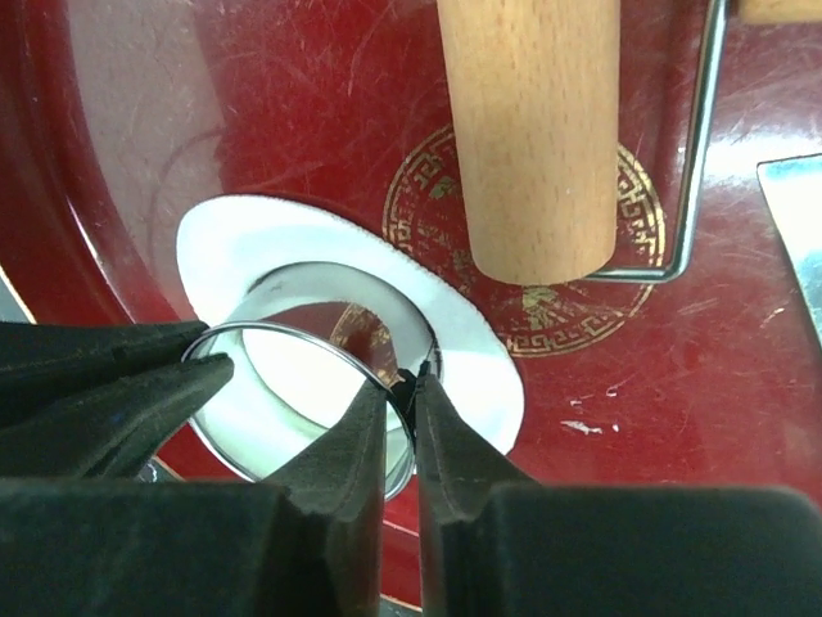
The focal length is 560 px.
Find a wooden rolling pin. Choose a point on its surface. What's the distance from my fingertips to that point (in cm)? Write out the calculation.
Where the fingertips would meet: pixel (380, 380), depth ≈ 14.9 cm
Wooden rolling pin: pixel (533, 129), depth ≈ 9.3 cm
Ahead = object depth - fingertip depth = 9.3 - 14.9 = -5.6 cm
Right of the fingertips ≈ 2.9 cm
Down from the fingertips ≈ -4.9 cm
Total distance = √(ahead² + right² + down²) = √((-5.6)² + 2.9² + (-4.9)²) = 8.0 cm
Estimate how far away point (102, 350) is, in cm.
11.9
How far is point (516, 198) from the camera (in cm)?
10.1
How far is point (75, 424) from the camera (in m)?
0.10
